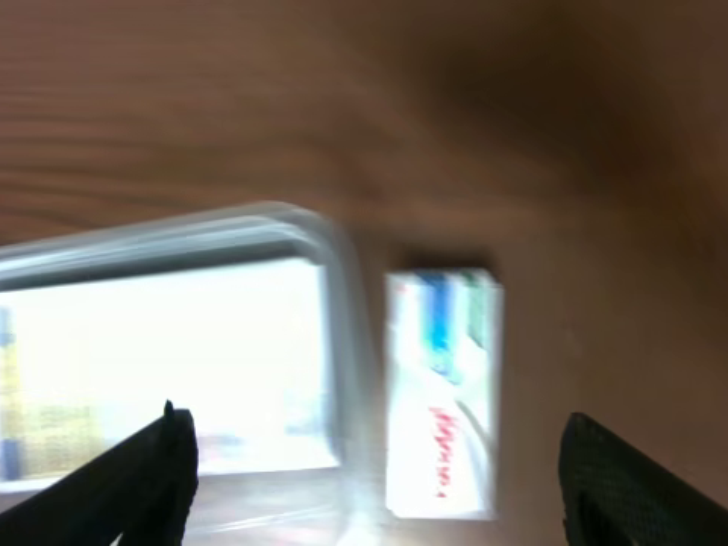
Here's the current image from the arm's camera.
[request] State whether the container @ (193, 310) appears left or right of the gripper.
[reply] left
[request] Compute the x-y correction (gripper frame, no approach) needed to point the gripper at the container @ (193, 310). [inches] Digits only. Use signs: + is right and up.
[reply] -3.8, -2.2
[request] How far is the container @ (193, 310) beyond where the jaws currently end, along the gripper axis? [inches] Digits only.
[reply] 6.1
